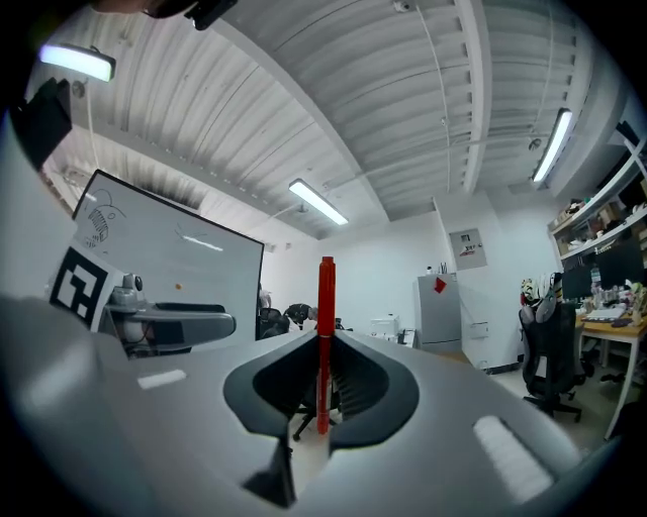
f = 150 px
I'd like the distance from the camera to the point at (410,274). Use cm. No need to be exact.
About 227 cm.
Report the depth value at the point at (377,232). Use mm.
2771 mm or so.
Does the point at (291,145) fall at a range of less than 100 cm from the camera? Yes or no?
No.
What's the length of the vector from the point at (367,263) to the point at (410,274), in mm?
793 mm
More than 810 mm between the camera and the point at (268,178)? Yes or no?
Yes.
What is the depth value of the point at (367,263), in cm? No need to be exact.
275 cm, roughly.
